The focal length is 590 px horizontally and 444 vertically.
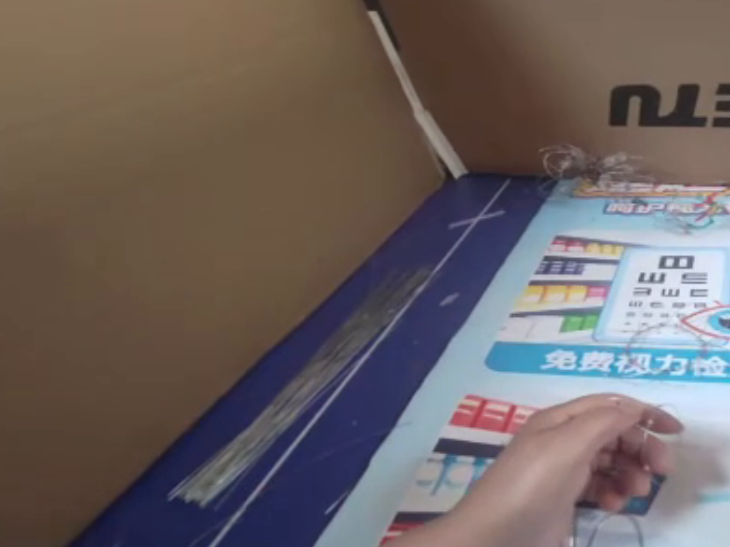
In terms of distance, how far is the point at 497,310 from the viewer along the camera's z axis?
501 millimetres

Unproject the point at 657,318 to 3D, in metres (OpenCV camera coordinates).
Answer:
(0.213, 0.044, 0.415)

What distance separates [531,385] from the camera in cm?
40.0

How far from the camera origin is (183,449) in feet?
1.56

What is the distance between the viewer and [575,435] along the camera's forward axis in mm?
248

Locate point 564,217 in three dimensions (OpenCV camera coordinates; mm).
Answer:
(198, -83, 611)

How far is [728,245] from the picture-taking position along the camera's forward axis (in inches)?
18.39

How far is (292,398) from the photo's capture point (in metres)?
0.49

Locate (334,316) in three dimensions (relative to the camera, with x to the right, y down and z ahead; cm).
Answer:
(-2.4, 5.1, 57.3)

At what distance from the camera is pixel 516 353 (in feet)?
1.45

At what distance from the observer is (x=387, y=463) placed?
0.39 meters

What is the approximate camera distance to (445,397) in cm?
42.2
